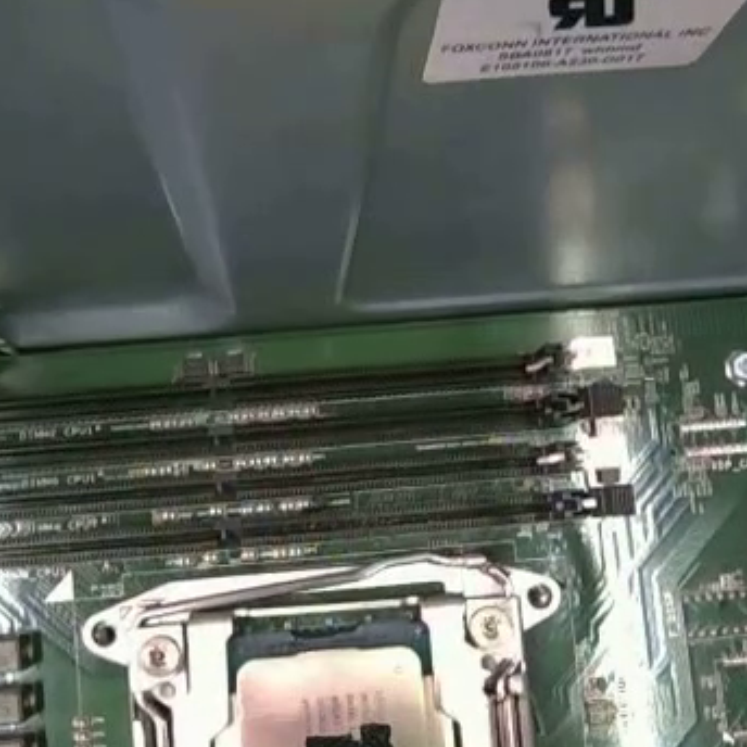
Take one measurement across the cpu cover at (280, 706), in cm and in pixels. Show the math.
Actual span ≈ 8.1 cm
Endpoints: (138, 711), (528, 699)
Span in the image = √((528 - 138)² + (711 - 699)²) = 390 px
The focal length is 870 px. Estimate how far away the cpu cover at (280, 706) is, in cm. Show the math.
Distance = focal length × actual span / span in the image = 870 × 8.1 / 390 = 18.1 cm
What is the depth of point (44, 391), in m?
0.19
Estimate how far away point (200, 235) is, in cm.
13.9
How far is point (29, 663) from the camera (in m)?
0.18
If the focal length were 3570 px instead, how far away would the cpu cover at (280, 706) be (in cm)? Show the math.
Distance = focal length × actual span / span in the image = 3570 × 8.1 / 390 = 74.1 cm
